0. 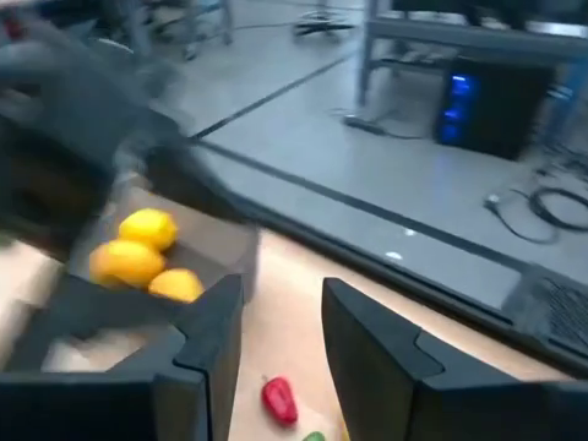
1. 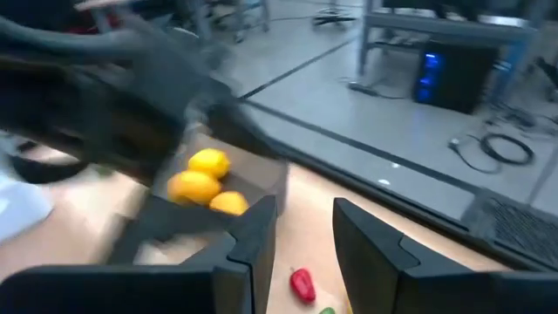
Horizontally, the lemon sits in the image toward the left.
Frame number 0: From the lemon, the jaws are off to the right as seen in the photo.
